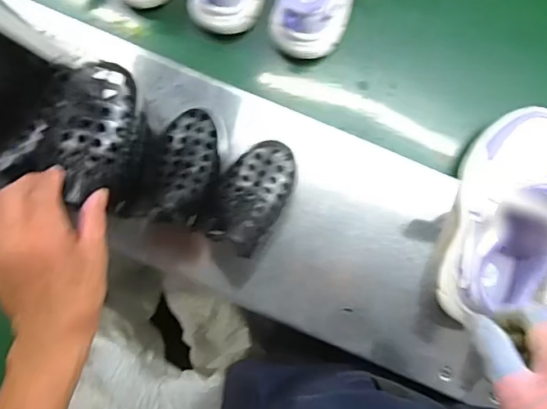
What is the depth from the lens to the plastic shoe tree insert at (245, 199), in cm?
52.4
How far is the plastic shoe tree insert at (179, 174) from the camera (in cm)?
54.5
